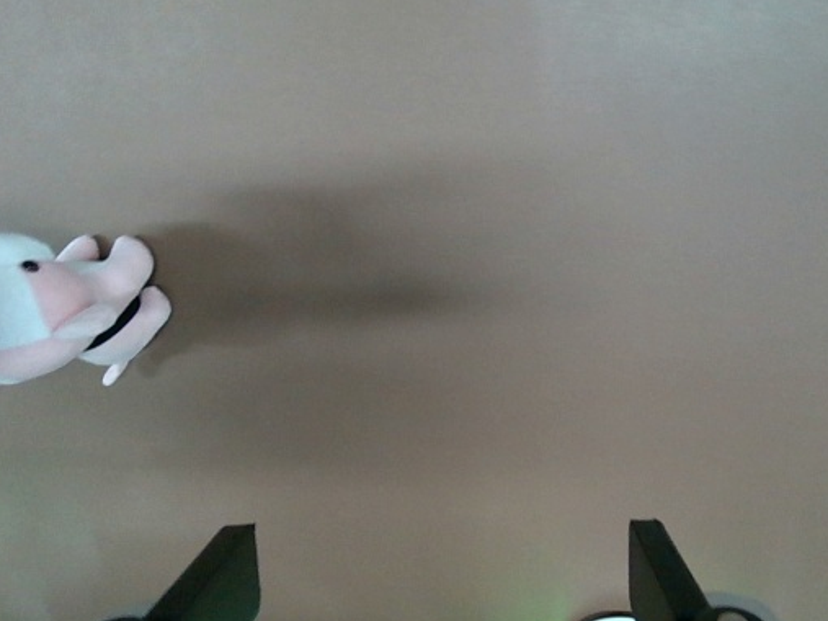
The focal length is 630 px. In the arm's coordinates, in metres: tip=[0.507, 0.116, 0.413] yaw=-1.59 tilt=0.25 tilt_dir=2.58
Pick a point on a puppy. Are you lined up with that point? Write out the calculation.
Puppy: pixel (51, 309)
Where the gripper would land: (528, 220)
Gap right in the image ≈ -0.353 m
Gap up in the image ≈ -0.044 m
Image right, in the arm's axes = (cos(yaw), sin(yaw)) = (cos(-1.59), sin(-1.59)) = (-0.019, -1.000)
Image up, in the arm's axes = (-sin(yaw), cos(yaw)) = (1.000, -0.019)
Move = gap right × image right + gap up × image up = -0.353 × (-0.019, -1.000) + (-0.044) × (1.000, -0.019) = (-0.037, 0.354) m
New position = tip + move = (0.507, 0.116) + (-0.037, 0.354) = (0.470, 0.470) m
Distance to move = √((-0.037)² + 0.354²) = 0.356 m
Lined up (within 0.02 m)? 0.356 ≥ 0.02, so no
